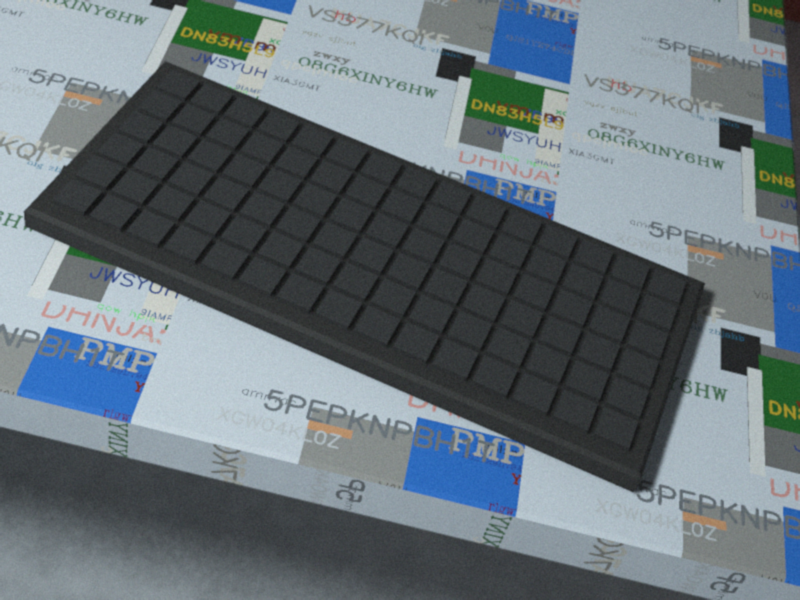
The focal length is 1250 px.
How far from the camera would you say the keyboard located at 382,268 is, in cm? Estimated at 57.9 cm.
How far apart, point to point, are the keyboard located at 382,268 and the spot at pixel 453,368, in cm? My estimate is 6.3 cm.
What is the direct line distance between the spot at pixel 583,456 and the spot at pixel 558,239, in cm? About 12.3 cm.
Let me know the depth of the spot at pixel 373,300. I need it in cm. I'd estimate 56.5 cm.
Which sits closer to the camera, the spot at pixel 790,290 or the spot at pixel 453,368, in this frame? The spot at pixel 453,368, it seems.
